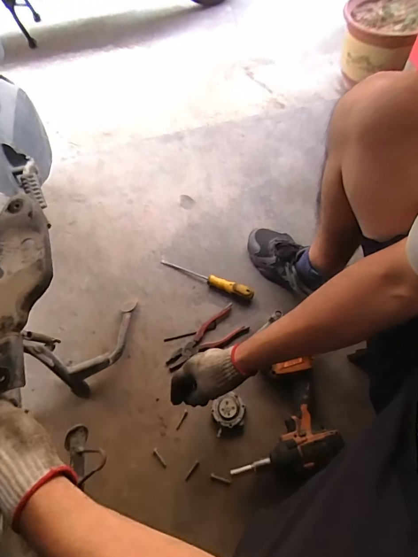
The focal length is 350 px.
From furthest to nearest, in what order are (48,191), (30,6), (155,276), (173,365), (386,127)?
(30,6), (48,191), (155,276), (173,365), (386,127)

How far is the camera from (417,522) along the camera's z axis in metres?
0.327

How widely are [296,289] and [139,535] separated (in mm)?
569

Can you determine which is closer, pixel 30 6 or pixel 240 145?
pixel 240 145

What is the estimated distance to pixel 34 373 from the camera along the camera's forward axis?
0.804 m

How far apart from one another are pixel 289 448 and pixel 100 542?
0.461m

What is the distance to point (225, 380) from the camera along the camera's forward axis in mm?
513

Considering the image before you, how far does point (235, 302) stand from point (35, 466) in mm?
580

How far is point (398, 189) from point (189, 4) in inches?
96.68

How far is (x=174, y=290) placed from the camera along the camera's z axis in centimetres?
86.9

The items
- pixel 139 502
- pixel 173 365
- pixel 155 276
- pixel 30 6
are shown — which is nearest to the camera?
pixel 139 502

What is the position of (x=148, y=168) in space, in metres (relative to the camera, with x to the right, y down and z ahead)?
(-0.185, -0.339, 1.071)

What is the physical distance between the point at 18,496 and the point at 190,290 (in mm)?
612

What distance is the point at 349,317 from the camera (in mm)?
446

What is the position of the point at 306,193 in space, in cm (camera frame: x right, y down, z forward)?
(27.3, -23.7, 97.6)

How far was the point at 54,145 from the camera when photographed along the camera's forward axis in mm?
1193

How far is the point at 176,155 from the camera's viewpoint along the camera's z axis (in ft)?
3.581

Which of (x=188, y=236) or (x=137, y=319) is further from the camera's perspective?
(x=188, y=236)

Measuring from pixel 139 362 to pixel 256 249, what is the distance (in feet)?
1.264

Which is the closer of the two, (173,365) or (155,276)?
(173,365)

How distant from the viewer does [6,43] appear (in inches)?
82.85

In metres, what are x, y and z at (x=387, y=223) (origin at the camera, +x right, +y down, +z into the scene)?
(0.224, -0.069, 0.438)

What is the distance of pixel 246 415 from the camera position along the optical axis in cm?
70.7
